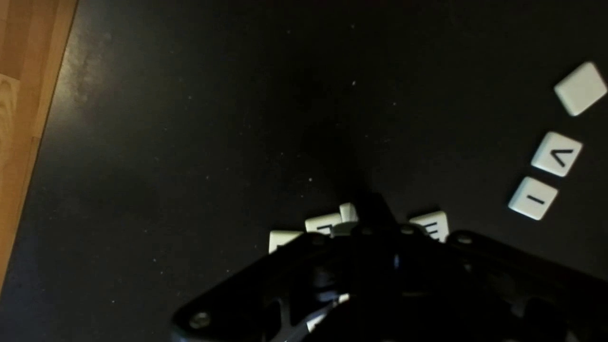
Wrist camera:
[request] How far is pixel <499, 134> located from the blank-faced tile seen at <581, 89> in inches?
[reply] 1.7
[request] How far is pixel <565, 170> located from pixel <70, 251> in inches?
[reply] 10.0
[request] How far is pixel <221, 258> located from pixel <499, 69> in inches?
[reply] 6.5
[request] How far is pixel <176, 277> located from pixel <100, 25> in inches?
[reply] 4.8
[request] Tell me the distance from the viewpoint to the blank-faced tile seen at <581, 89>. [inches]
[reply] 6.6
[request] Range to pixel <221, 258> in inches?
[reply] 7.1
